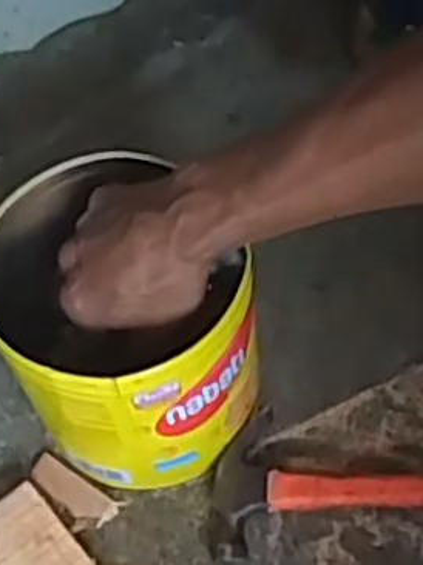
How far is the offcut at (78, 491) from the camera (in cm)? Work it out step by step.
Opposite edges: (32, 467), (111, 520)
Real size ≈ 6.1 cm
Apparent size = √((111 - 32)² + (520 - 467)²) = 95 px
Focal length ≈ 970 px
Distance = focal length · real size / apparent size = 970 · 6.1 / 95 = 62.3 cm
